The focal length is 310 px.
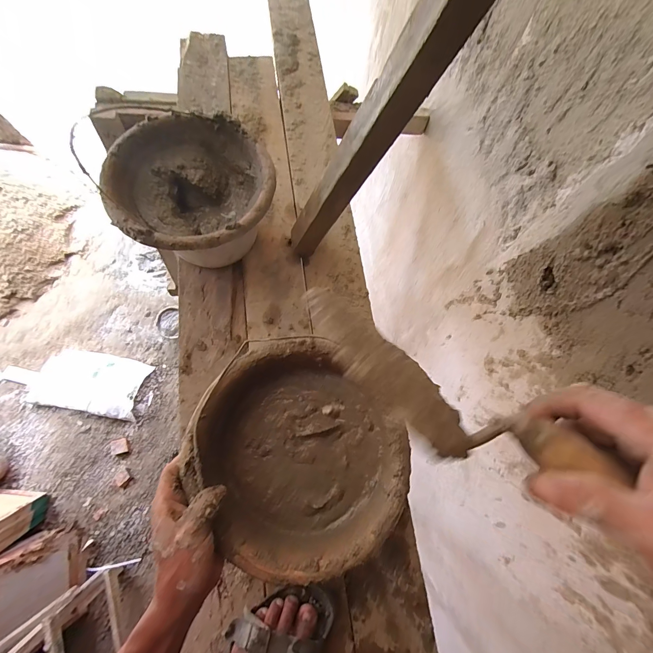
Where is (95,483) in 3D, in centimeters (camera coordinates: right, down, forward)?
(-157.5, 106.7, 209.5)

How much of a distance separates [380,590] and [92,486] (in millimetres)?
2437

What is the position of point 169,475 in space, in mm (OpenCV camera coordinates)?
(-162, 153, 317)

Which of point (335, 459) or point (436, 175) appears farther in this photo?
point (436, 175)

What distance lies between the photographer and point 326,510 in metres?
0.372

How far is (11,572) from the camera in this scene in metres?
1.695

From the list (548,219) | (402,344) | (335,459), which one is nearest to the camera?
(335,459)

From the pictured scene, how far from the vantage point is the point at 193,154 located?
0.521m

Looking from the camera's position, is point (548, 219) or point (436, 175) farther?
point (436, 175)

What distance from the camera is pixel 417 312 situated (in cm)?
114.4

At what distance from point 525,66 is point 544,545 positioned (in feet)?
3.028

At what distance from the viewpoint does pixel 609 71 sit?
0.417m

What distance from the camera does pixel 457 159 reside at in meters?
0.751

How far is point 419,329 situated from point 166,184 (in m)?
0.921

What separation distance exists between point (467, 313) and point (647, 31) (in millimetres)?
535

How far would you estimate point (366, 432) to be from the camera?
0.397 meters

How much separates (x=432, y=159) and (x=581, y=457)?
2.983ft

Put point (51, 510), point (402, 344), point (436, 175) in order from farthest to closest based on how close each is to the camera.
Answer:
1. point (51, 510)
2. point (402, 344)
3. point (436, 175)

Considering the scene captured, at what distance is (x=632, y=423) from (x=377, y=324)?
1.504 metres

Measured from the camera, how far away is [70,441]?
6.904 feet

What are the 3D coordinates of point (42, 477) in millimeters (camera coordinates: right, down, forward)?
(-1912, 1016, 2072)

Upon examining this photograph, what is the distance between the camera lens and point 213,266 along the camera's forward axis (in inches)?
23.05

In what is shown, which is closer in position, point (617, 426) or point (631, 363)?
point (617, 426)
